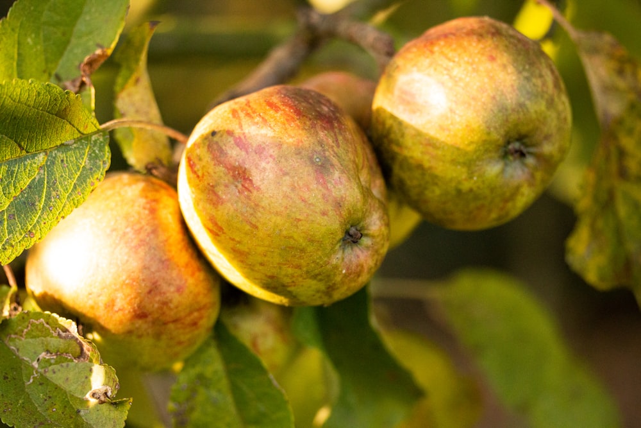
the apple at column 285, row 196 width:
2.6 inches.
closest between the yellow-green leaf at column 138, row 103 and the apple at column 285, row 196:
The apple.
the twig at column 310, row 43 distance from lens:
15.6 inches.
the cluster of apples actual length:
6.7 inches.
